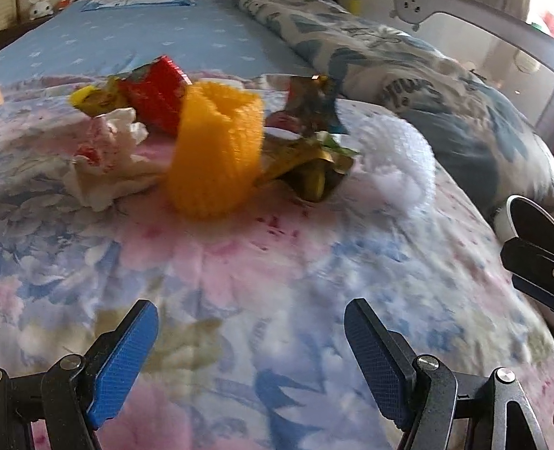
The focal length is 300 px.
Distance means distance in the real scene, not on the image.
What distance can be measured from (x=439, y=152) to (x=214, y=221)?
0.39m

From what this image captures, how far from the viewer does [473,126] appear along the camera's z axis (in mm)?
422

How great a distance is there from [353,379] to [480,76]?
1192 millimetres

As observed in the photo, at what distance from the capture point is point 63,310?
12.6cm

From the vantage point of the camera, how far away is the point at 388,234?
223 mm

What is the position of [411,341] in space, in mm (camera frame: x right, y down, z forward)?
(85, 72, 162)

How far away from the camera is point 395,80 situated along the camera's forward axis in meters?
0.45

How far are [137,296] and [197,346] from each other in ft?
0.14

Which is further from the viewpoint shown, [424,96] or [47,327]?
[424,96]

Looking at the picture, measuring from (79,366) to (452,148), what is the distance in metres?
0.50

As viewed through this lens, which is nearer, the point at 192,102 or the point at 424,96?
the point at 192,102

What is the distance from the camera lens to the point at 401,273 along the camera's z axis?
0.652 ft

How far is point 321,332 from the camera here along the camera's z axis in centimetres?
15.7

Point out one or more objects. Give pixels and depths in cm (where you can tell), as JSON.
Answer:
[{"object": "bed", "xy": [186, 38], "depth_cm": 77.5}, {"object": "wadded tissue", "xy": [109, 159], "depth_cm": 16.1}, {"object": "orange foam net", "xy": [215, 149]}, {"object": "red wrapper", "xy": [154, 94], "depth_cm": 21.1}]

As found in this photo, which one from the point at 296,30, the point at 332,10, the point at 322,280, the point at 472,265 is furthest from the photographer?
the point at 332,10

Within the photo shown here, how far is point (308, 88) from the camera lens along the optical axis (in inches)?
9.17

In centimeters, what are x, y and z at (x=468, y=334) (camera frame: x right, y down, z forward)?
(14.0, 7.8, 17.2)

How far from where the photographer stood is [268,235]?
197 mm
